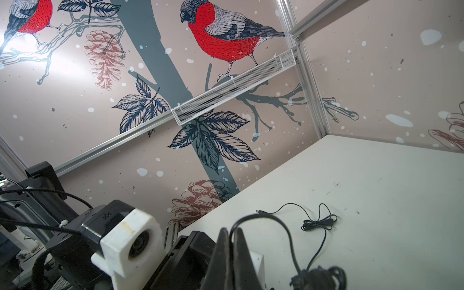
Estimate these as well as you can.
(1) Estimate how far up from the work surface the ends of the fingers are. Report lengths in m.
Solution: The drop is 0.260 m.
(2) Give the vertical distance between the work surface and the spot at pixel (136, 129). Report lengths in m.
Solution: Its height is 0.364 m.
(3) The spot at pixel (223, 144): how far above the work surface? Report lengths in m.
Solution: It's 0.170 m up.
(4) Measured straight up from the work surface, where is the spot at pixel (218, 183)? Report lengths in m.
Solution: It's 0.043 m up.
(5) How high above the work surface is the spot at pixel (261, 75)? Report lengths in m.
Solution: It's 0.328 m up.
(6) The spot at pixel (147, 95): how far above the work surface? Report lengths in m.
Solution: Its height is 0.445 m.
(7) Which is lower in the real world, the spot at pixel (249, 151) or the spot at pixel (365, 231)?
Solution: The spot at pixel (365, 231) is lower.
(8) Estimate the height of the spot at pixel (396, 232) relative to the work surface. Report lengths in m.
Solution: Its height is 0.000 m.
